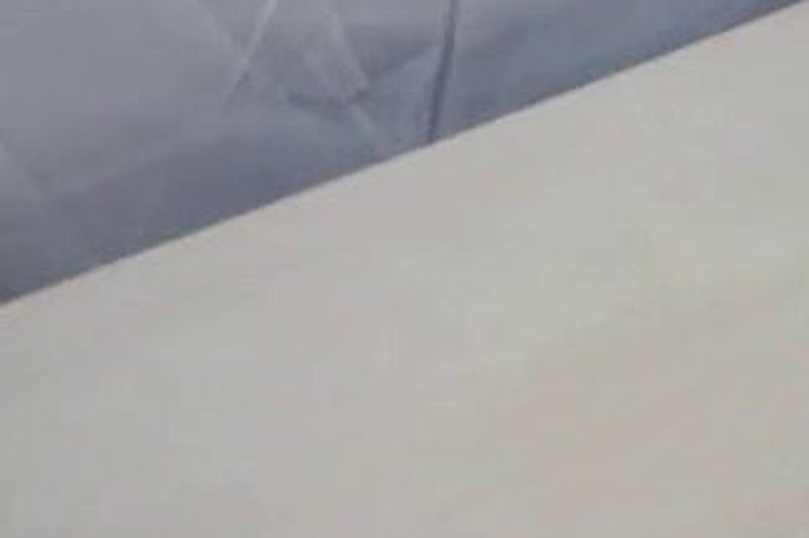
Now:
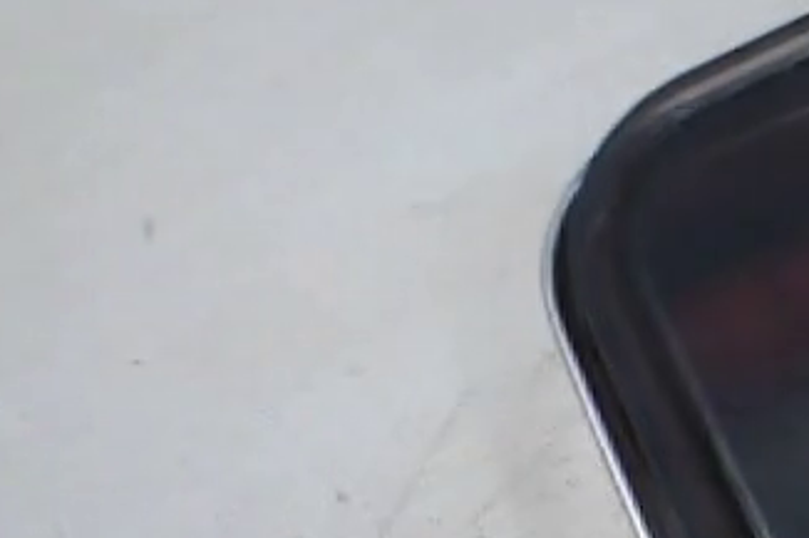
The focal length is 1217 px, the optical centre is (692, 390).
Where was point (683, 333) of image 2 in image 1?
out of view
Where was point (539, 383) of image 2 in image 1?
out of view
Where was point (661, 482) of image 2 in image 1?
out of view
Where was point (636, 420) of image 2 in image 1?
out of view
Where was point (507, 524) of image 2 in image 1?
out of view
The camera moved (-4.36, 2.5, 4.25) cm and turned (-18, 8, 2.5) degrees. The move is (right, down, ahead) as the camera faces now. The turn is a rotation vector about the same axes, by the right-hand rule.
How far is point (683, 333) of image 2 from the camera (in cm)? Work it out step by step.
Match in image 1: out of view, so can't triangulate
Depth ≈ 26.1 cm
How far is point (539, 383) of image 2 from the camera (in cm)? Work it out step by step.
Match in image 1: out of view, so can't triangulate
Depth ≈ 31.9 cm
